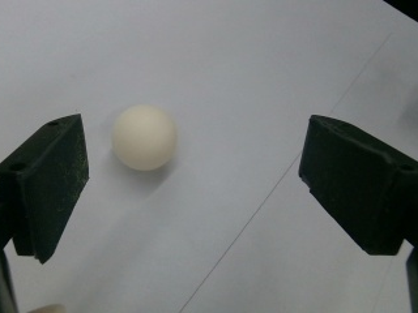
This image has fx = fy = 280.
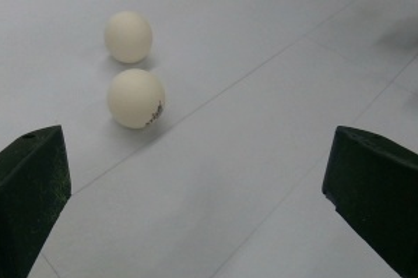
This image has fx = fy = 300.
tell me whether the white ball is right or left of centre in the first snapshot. left
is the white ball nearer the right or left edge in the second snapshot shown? left
